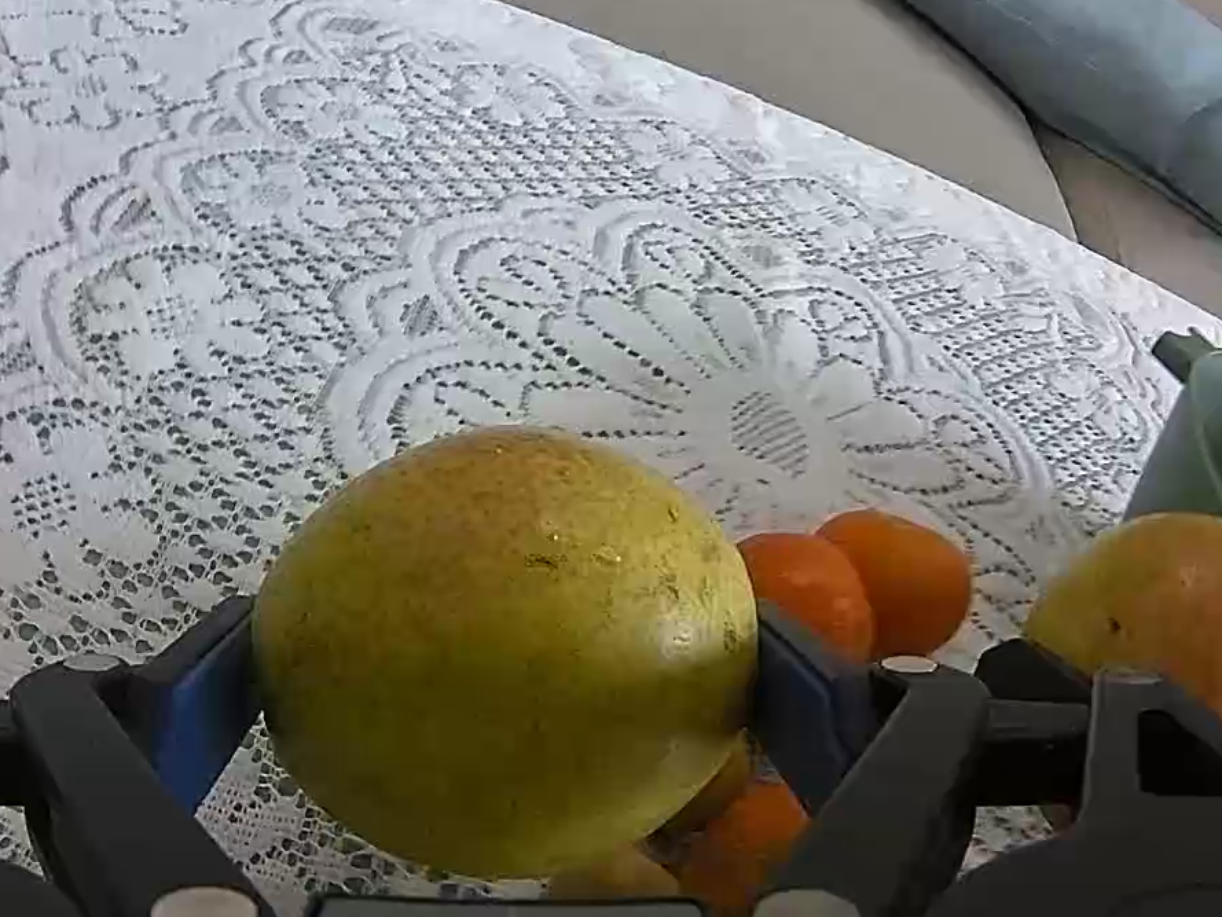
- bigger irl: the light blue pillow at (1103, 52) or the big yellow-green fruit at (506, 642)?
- the light blue pillow
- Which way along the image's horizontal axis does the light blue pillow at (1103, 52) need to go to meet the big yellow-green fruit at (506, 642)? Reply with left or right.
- left
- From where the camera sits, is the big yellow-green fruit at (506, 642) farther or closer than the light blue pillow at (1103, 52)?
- closer
